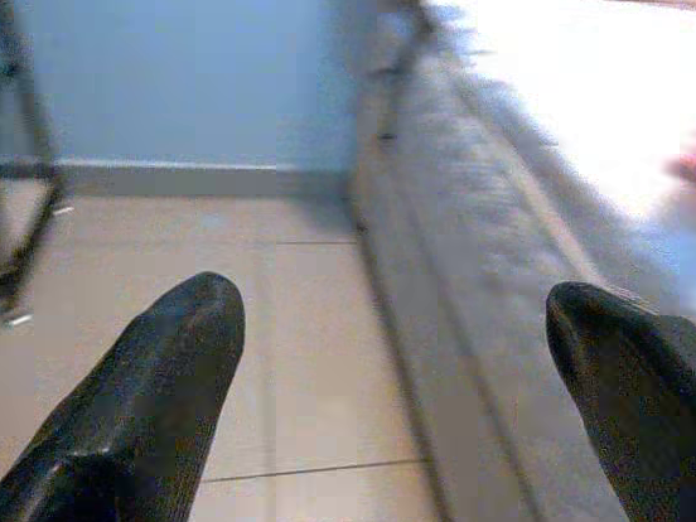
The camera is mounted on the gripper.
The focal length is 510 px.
(1) How far is the spot at (204, 365) from where the picture was taken (centimetres)?
Solution: 8.3 cm
(2) Find the real distance, not the image one, between the spot at (483, 317) and the spot at (376, 199). [centimetres]
Solution: 43.5 cm
(3) Need depth of the spot at (588, 127) from the camera. [centimetres]
Solution: 48.8 cm
(4) Which would the camera see as farther away: the spot at (483, 317) or the spot at (562, 180)?
Solution: the spot at (483, 317)
(5) Compute the norm of the vector from the spot at (520, 139) to the spot at (562, 180). [centimetres]
Solution: 7.7 cm
